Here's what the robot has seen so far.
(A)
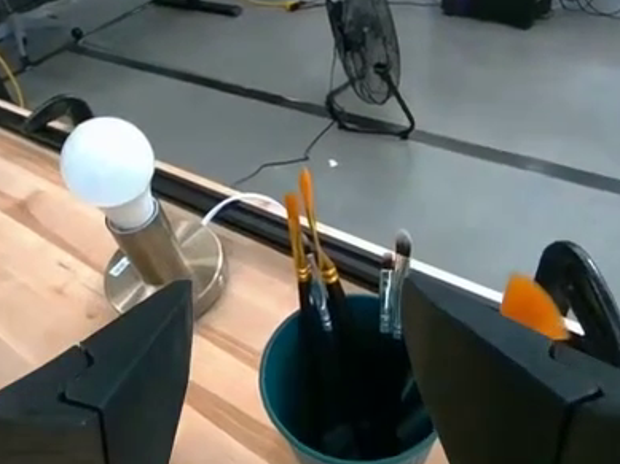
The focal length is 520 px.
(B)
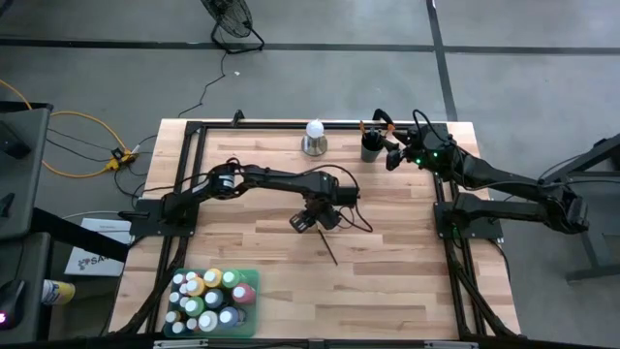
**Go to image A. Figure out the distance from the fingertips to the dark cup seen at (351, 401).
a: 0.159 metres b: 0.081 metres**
a

